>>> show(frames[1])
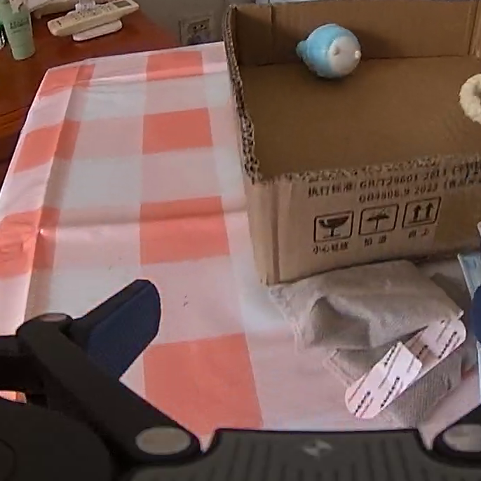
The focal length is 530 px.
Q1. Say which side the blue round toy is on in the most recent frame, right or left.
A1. right

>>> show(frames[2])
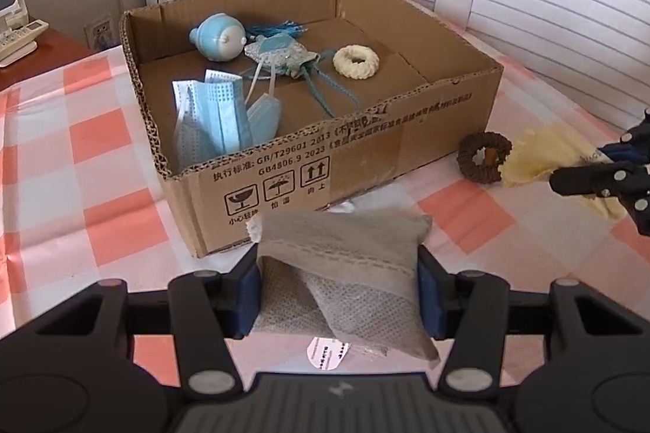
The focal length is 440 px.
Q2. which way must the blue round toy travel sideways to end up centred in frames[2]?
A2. right

